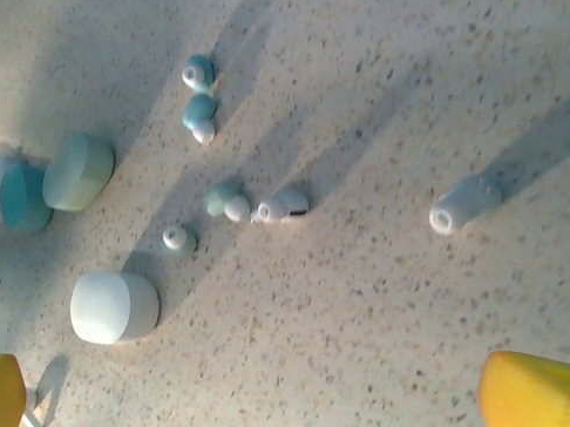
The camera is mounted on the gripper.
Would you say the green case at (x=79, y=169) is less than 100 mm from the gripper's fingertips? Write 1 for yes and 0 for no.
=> 0
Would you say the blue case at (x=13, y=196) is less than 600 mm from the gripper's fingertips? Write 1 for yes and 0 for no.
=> 1
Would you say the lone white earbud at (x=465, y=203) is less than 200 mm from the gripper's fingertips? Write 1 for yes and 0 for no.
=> 1
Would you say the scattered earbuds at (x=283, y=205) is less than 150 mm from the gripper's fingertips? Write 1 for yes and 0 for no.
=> 1
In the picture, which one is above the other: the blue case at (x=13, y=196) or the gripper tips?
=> the blue case at (x=13, y=196)
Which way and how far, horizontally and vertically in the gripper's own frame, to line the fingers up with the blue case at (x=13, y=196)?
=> 180 mm left, then 77 mm down
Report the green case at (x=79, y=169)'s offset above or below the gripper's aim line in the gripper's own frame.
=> 38 mm down
